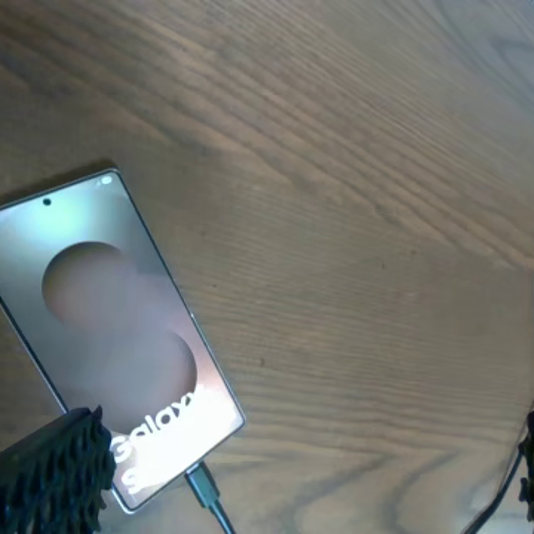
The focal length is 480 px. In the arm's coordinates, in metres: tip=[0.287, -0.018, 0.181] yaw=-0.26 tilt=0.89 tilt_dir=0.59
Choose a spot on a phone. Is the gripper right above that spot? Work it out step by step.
Phone: at (63, 249)
Spot straight below the gripper: (88, 382)
Error right in the picture ≈ -0.018 m
Error up in the picture ≈ 0.064 m
Picture right, in the arm's axes = (cos(yaw), sin(yaw)) = (cos(-0.26), sin(-0.26)) = (0.966, -0.257)
Picture up, in the arm's axes = (-sin(yaw), cos(yaw)) = (0.257, 0.966)
Move = error right * picture right + error up * picture up = -0.018 * (0.966, -0.257) + 0.064 * (0.257, 0.966) = (-0.001, 0.066) m
Target = tip + move = (0.287, -0.018) + (-0.001, 0.066) = (0.286, 0.048) m
Distance to move = sqrt((-0.001)^2 + 0.066^2) = 0.066 m
Lined up (within 0.02 m)? 0.066 >= 0.02, so no
